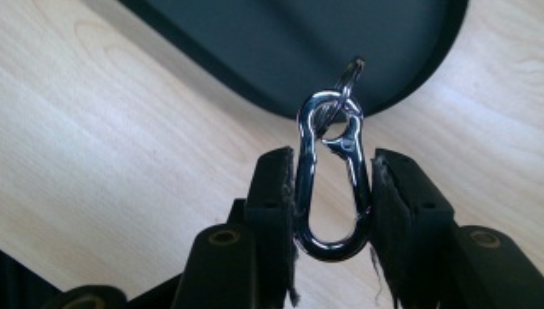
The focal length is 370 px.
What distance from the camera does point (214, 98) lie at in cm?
22.5

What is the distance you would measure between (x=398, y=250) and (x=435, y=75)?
0.566ft

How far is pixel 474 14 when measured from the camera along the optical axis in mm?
215

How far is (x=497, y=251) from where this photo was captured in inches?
2.56

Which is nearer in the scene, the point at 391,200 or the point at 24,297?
the point at 391,200

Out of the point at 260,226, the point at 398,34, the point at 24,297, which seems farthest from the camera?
the point at 24,297

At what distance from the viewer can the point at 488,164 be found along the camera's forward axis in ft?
0.73

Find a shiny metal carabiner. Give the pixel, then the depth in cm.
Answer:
(333,174), 22.6 cm

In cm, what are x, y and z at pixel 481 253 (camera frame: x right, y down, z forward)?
(3.9, 1.8, 6.5)

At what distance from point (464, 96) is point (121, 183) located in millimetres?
215

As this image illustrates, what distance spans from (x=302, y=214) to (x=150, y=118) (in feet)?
0.53

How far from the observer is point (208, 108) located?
0.23 meters

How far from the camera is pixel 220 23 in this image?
0.725 feet

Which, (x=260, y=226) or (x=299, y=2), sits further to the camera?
(x=299, y=2)

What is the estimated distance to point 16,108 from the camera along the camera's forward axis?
0.755 feet

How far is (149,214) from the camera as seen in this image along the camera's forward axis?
0.23 meters

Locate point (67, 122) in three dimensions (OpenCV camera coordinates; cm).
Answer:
(-12.0, -1.9, 23.0)

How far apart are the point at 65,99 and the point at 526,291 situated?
0.796ft
